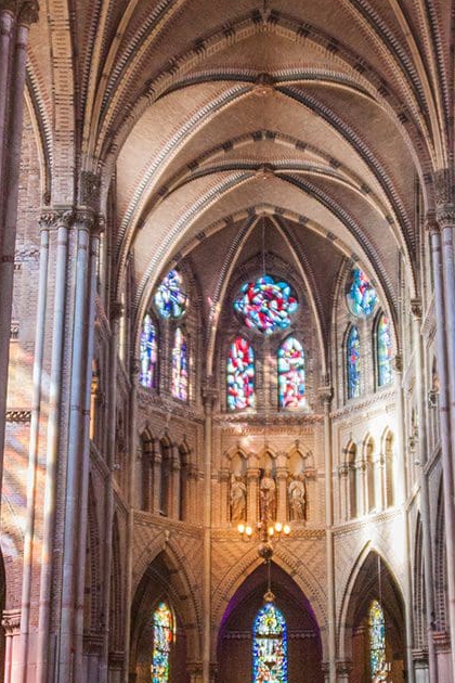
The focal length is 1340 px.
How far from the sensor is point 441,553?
33972 millimetres

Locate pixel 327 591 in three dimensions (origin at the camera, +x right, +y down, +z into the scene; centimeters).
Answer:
(332, 824, 4444)

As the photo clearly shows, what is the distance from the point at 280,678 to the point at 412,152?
21177 millimetres

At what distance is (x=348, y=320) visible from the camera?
46.9m

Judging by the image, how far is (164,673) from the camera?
45.2 metres

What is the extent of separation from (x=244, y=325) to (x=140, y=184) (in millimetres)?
10915

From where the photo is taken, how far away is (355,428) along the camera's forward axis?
45.3m

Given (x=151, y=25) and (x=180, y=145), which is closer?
(x=151, y=25)

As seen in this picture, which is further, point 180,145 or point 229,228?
point 229,228

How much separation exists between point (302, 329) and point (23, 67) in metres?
25.9

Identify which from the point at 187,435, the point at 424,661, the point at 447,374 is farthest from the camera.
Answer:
the point at 187,435

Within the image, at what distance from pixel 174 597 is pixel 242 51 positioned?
18.9 metres

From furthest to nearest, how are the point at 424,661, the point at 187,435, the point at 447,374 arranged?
the point at 187,435 → the point at 424,661 → the point at 447,374

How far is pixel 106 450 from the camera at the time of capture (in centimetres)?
3641

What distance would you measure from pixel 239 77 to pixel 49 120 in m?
6.94

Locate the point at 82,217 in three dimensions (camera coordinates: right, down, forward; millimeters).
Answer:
(-3418, -2938, 31786)

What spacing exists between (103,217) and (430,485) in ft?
35.7

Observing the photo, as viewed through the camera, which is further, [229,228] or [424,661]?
[229,228]

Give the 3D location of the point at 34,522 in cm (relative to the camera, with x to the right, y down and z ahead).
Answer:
(-417, 389, 2920)

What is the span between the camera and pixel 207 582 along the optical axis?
44966 mm

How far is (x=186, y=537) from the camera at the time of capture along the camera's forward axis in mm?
44792

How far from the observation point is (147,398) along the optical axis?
43532 millimetres

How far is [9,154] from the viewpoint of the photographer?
22345mm
